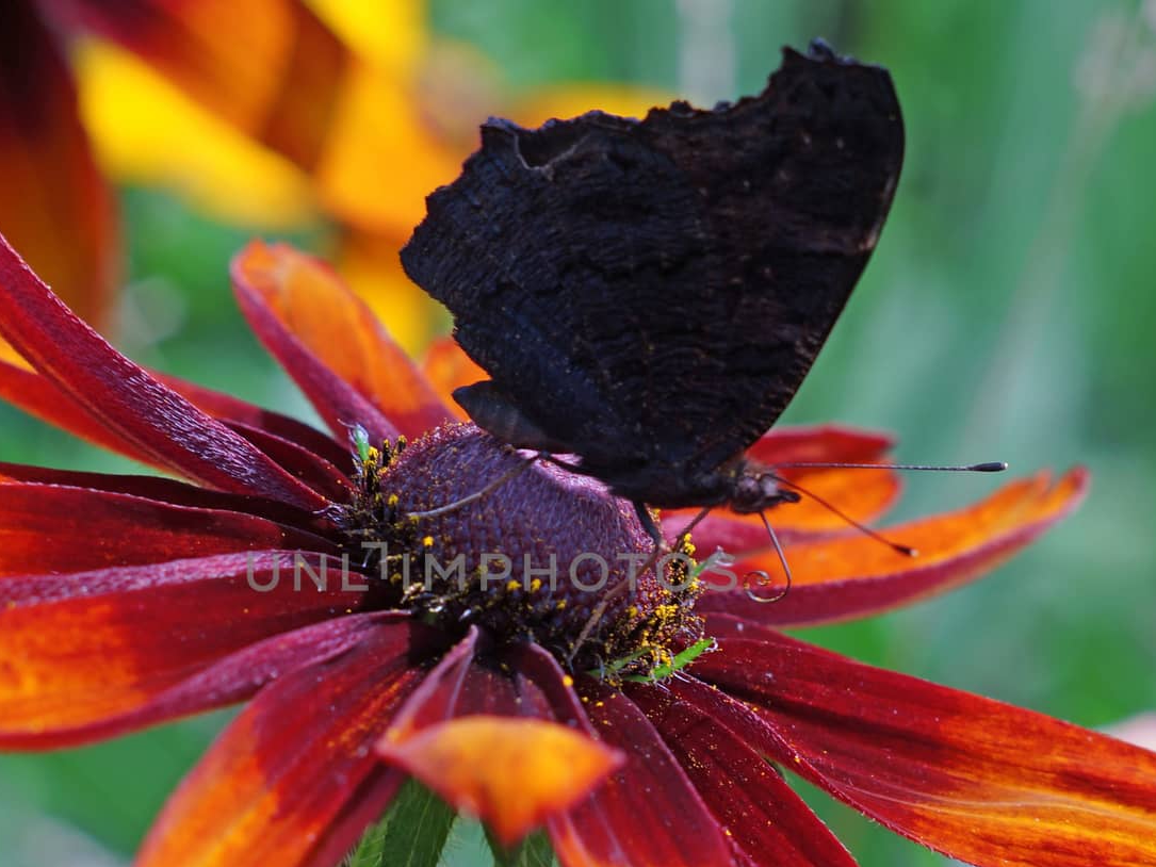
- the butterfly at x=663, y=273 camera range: 17cm
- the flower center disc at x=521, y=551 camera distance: 17cm
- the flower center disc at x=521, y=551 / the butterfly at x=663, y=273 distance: 2cm
